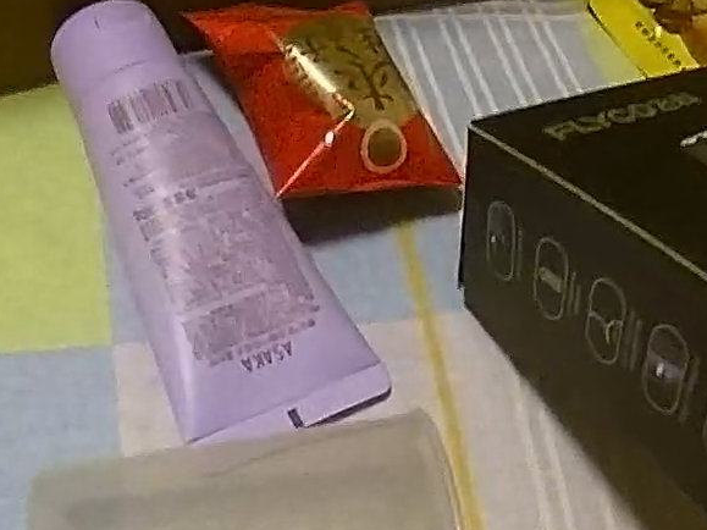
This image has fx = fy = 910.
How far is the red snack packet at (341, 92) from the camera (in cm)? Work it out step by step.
Real span ≈ 3.7 cm
Edges: (255, 134), (396, 66)
Span in pixels = √((396 - 255)² + (134 - 66)²) = 157 px
Distance from the camera = focal length × real span / span in pixels = 910 × 3.7 / 157 = 21.4 cm
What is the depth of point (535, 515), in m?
0.184
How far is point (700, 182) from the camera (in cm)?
14.2
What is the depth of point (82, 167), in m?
0.217
